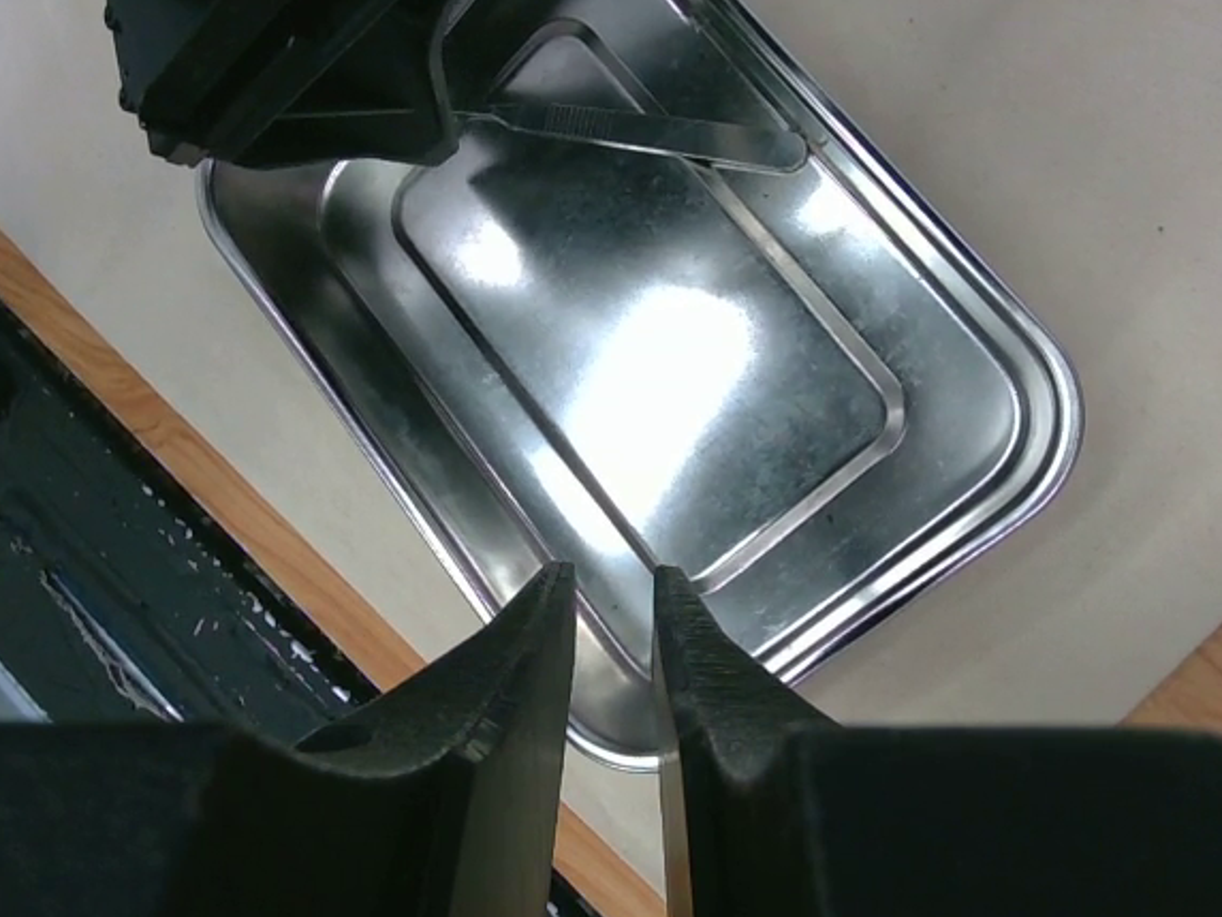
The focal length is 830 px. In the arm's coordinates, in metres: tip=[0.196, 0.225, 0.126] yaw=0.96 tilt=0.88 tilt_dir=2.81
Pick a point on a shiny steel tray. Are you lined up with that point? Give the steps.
Shiny steel tray: at (618, 364)
Going straight down, the gripper lands at: (741, 532)
Gap right in the image ≈ -0.039 m
Gap up in the image ≈ 0.052 m
Image right, in the arm's axes = (cos(yaw), sin(yaw)) = (cos(0.96), sin(0.96)) = (0.574, 0.819)
Image up, in the arm's axes = (-sin(yaw), cos(yaw)) = (-0.819, 0.574)
Move = gap right * image right + gap up * image up = -0.039 * (0.574, 0.819) + 0.052 * (-0.819, 0.574) = (-0.065, -0.002) m
Goal = tip + move = (0.196, 0.225) + (-0.065, -0.002) = (0.131, 0.223) m
Length of the move = sqrt((-0.065)^2 + (-0.002)^2) = 0.065 m
Lined up (within 0.02 m)? 0.065 >= 0.02, so no
